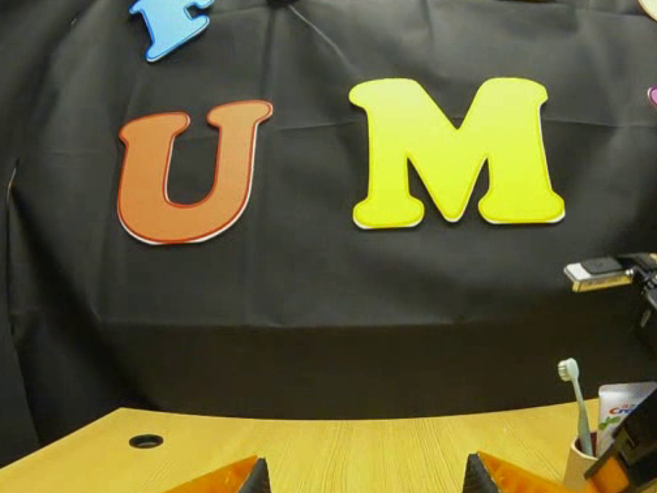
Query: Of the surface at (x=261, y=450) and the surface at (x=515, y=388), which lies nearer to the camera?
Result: The surface at (x=261, y=450).
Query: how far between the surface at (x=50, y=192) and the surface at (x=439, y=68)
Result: 28.6 in.
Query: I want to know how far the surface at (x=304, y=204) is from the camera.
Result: 25.6 in.
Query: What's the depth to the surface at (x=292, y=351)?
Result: 24.0 in.
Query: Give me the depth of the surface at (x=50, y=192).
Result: 24.6 in.
